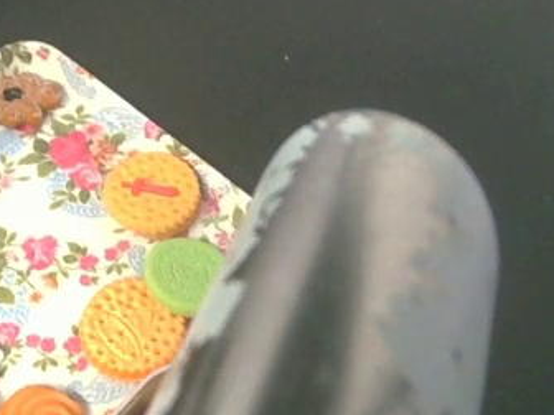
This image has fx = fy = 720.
Tell me the distance from the camera to the spot at (173,285). [cm]
~33.9 cm
What's the 3D distance the spot at (413,69) to the spot at (7,91) in cm?
~24.8 cm
Calculate the distance from the spot at (173,285) to the spot at (350,71). [cm]
~19.2 cm
